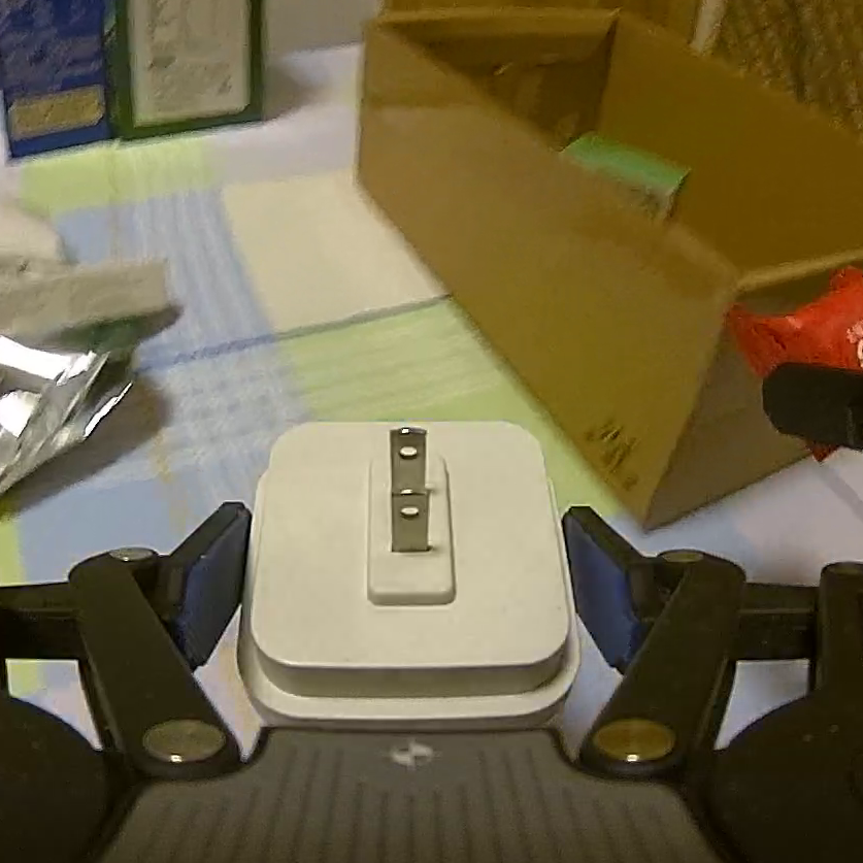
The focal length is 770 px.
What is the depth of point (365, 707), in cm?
11.1
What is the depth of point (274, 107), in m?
0.653
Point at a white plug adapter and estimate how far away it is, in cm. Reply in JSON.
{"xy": [407, 585], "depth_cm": 12.0}
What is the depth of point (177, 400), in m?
0.362
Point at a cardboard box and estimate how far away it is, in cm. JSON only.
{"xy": [602, 301], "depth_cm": 30.7}
